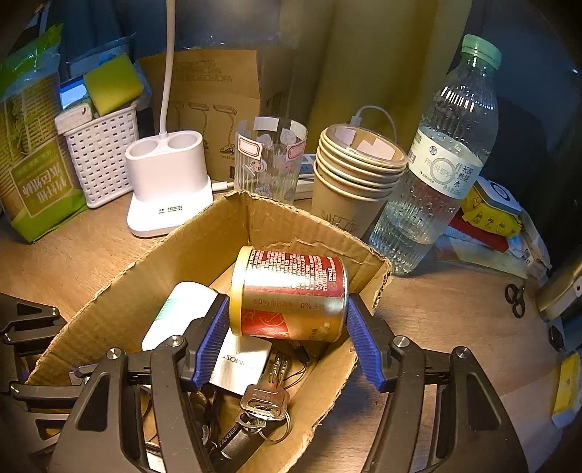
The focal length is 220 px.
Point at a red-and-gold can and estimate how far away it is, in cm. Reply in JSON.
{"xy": [289, 293], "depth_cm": 10.5}
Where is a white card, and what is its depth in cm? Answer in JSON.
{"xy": [240, 364], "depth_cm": 11.9}
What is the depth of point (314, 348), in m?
0.150
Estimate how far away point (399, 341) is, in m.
0.071
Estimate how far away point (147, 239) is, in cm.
20.0
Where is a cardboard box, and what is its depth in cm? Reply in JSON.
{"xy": [203, 240], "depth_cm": 15.5}
